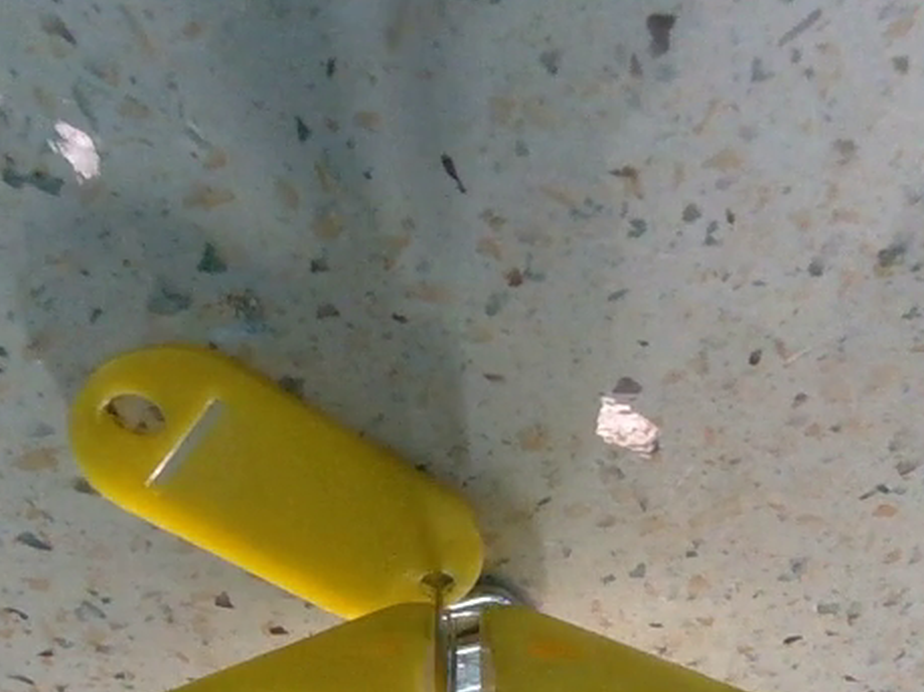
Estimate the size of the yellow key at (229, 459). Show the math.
True size ≈ 4.9 cm
Endpoints: (83, 386), (474, 582)
Apparent size = √((474 − 83)² + (582 − 386)²) = 437 px
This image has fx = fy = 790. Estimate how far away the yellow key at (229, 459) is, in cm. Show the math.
Distance from the camera = focal length × true size ÷ apparent size = 790 × 4.9 ÷ 437 = 8.9 cm
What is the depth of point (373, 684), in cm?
7.1
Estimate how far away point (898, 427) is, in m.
0.09
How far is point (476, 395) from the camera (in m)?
0.08
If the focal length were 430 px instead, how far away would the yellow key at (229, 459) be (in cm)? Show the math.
Distance from the camera = focal length × true size ÷ apparent size = 430 × 4.9 ÷ 437 = 4.8 cm
